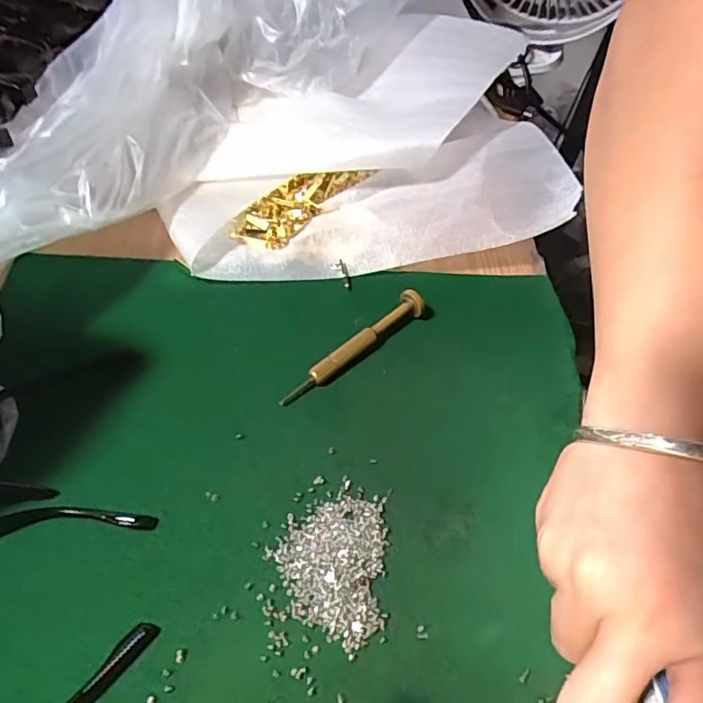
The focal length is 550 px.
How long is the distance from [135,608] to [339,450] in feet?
0.339

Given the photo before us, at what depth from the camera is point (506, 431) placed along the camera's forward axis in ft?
0.878

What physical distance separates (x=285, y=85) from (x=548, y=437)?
0.280m

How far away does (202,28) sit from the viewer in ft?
1.120

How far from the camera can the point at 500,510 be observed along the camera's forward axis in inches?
9.51

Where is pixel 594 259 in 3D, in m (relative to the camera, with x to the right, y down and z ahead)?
(0.097, -0.037, 0.220)

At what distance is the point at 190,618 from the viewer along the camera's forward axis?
21.0cm

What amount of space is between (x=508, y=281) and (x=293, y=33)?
0.690 feet

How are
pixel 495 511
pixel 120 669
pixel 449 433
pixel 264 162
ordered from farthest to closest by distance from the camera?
pixel 264 162 > pixel 449 433 > pixel 495 511 > pixel 120 669

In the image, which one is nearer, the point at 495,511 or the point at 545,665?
the point at 545,665

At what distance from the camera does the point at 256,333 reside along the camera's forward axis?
0.959ft

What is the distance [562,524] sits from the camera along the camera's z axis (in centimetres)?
18.7

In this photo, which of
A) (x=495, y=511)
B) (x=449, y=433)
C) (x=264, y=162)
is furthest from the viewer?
(x=264, y=162)

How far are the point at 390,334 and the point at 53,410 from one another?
167mm

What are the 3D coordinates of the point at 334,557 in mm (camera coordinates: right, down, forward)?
(-7, 82, 220)

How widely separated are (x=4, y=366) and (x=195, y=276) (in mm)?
103

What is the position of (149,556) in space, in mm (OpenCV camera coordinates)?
(-81, 83, 223)

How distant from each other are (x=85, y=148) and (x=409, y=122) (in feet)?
0.613

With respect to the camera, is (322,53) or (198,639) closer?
(198,639)

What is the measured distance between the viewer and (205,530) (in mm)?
229

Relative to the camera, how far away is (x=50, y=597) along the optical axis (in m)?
0.213

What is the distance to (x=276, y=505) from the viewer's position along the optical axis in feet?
0.778
